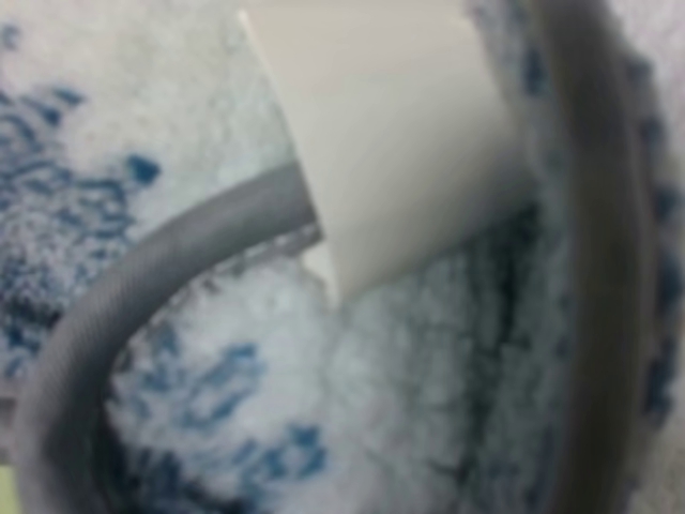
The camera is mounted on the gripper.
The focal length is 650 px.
### what depth is pixel 451,374 at
[meters] Digits only.
0.087

### What is the distance between the camera and pixel 295,379, in meters? Digits only.
0.090

### Straight-line distance, pixel 451,374 to pixel 295,379, in meters? Digits only.
0.021

